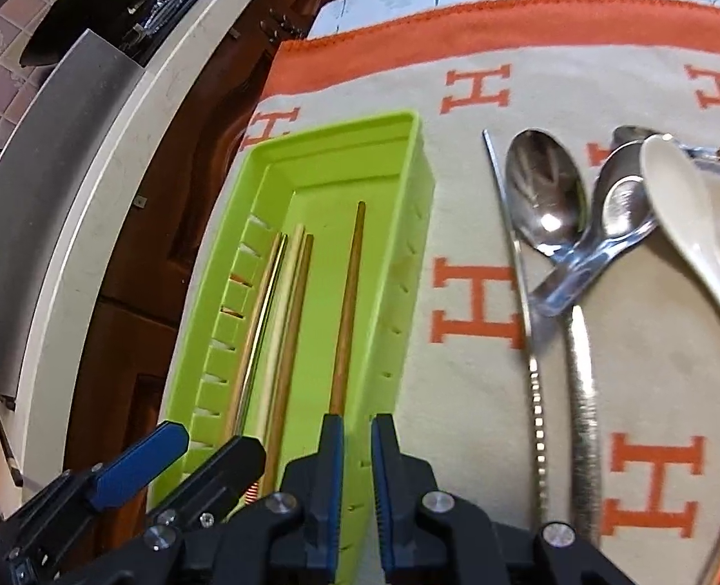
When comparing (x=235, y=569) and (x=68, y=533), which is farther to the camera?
(x=68, y=533)

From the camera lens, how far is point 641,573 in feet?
0.329

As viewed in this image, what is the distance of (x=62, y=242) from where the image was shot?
0.865ft

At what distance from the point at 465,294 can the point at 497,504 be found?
100 millimetres

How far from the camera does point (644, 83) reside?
0.174 meters

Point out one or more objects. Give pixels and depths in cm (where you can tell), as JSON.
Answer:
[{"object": "smaller steel spoon", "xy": [611, 227], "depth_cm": 15.9}, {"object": "large steel spoon", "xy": [543, 201], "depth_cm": 16.7}, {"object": "orange-and-cream cloth", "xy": [482, 395], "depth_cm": 16.7}, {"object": "white ceramic spoon", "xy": [695, 240]}]

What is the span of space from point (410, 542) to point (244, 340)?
0.613 ft

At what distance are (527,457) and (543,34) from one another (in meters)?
0.280

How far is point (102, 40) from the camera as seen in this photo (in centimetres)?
27.5

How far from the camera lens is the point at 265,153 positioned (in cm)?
24.1

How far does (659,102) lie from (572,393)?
184 millimetres

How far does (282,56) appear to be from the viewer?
0.339 meters

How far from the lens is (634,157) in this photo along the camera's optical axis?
0.513ft

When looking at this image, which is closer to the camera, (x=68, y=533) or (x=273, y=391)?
(x=68, y=533)

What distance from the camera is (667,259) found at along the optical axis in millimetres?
144

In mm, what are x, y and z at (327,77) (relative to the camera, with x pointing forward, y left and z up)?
(310, 28, 190)

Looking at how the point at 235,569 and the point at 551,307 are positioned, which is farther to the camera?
the point at 551,307

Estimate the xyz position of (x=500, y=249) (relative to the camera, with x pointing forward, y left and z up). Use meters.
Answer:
(0.187, -0.070, 0.022)
